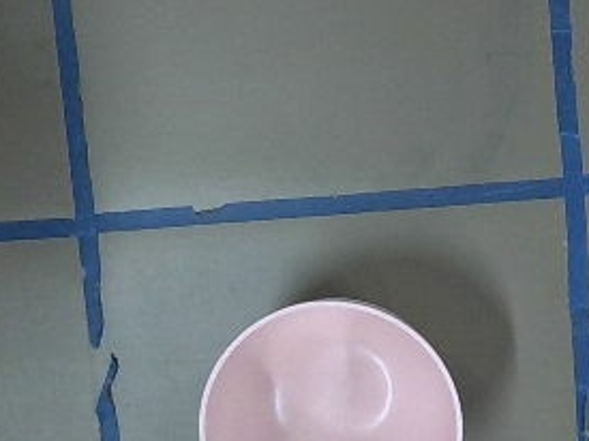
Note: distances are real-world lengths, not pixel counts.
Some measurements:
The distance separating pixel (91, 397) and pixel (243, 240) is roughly 11.3 cm.
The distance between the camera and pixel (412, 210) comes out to 49.1 cm.
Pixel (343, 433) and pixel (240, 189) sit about 13.3 cm from each other.
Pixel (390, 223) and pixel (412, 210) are 1.2 cm apart.
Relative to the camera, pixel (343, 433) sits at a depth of 51.0 cm.
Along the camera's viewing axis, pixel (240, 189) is 50.3 cm out.
